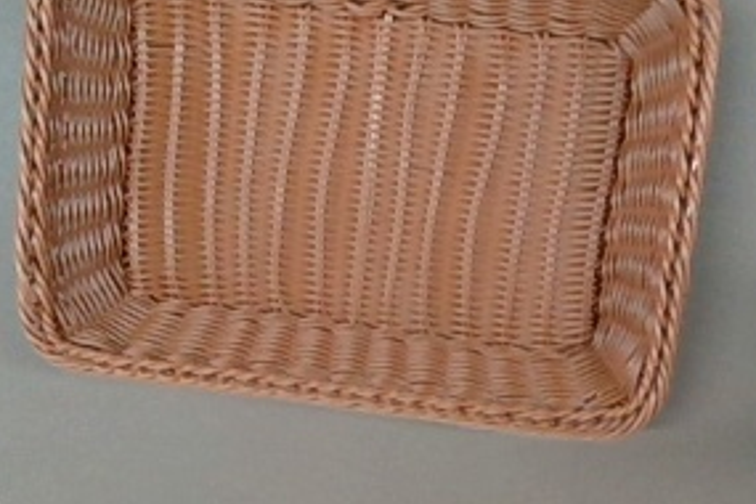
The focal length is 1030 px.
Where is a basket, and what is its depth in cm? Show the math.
Pixel: (354, 157)
Edges: (24, 117), (697, 206)
Size in the image = √((697 − 24)² + (206 − 117)²) = 679 px
Real size ≈ 34.5 cm
Distance = focal length × real size / size in the image = 1030 × 34.5 / 679 = 52.3 cm
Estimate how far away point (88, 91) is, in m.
0.548
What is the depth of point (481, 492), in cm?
61.3
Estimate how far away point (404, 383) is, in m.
0.553
